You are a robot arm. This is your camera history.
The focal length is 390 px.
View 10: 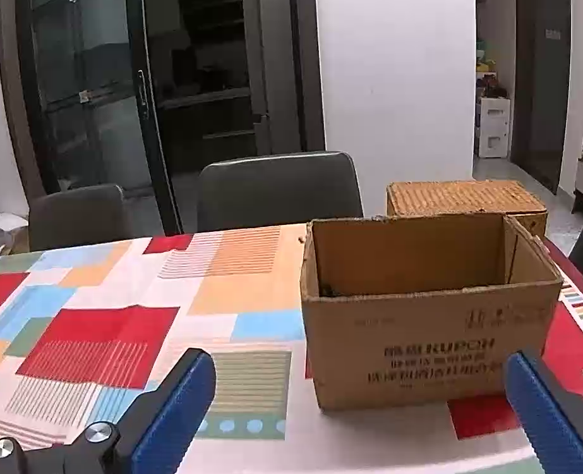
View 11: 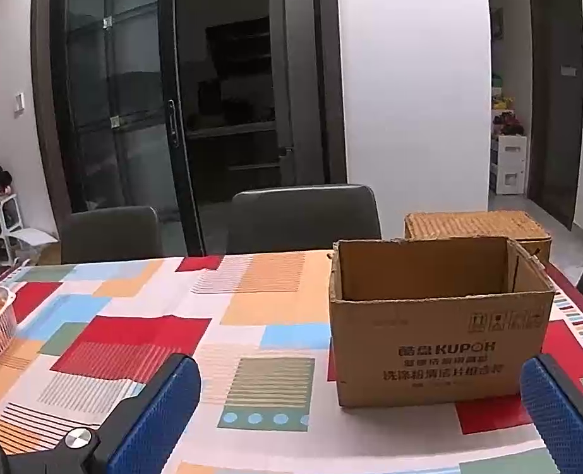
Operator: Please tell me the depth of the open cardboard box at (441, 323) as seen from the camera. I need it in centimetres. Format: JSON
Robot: {"result_cm": 35.1}
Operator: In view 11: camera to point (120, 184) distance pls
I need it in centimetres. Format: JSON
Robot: {"result_cm": 187.0}
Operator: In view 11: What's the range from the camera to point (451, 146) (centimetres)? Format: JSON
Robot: {"result_cm": 145.3}
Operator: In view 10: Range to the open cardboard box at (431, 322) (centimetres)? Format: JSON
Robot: {"result_cm": 30.4}
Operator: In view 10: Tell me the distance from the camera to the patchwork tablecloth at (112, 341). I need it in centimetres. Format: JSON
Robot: {"result_cm": 52.9}
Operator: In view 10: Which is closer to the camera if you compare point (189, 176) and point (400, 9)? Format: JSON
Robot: {"result": "point (400, 9)"}
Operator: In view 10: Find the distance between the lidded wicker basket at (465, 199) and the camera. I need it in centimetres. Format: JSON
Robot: {"result_cm": 59.1}
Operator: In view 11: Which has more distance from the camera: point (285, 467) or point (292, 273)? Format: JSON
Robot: {"result": "point (292, 273)"}
